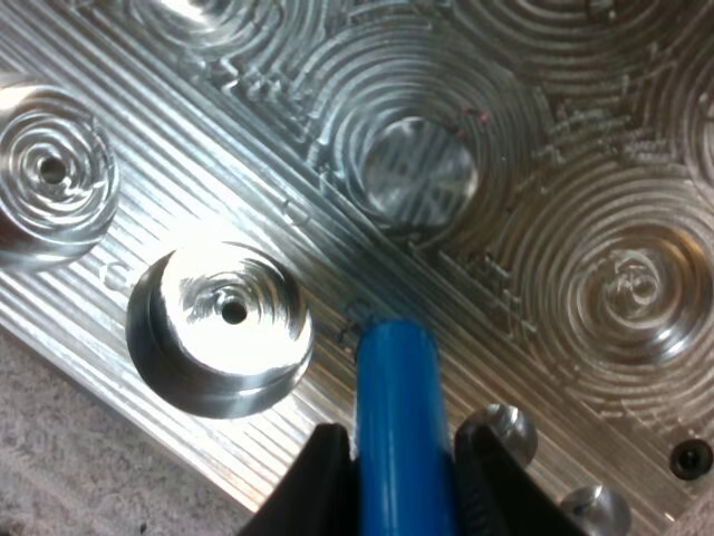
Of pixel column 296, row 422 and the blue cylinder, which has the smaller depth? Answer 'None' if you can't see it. the blue cylinder
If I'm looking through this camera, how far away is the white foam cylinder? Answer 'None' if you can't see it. None
